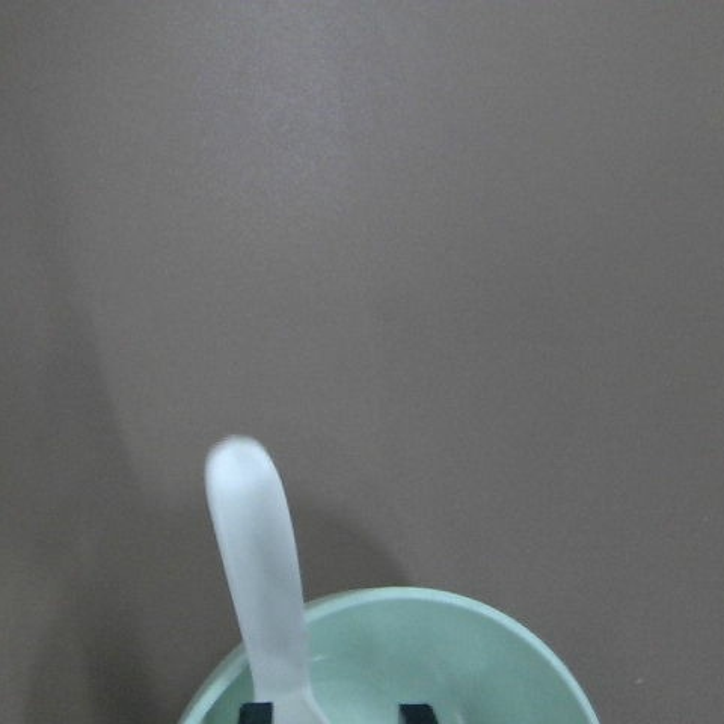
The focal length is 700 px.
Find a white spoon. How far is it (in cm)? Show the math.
Pixel: (246, 496)
Edges: (232, 591), (299, 575)
Size in pixels = √((299 - 232)² + (591 - 575)²) = 69 px
True size ≈ 2.3 cm
Distance = focal length × true size / size in pixels = 700 × 2.3 / 69 = 23.3 cm
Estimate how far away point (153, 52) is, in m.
0.249
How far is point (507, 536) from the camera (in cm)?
26.0
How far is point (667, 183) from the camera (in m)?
0.298
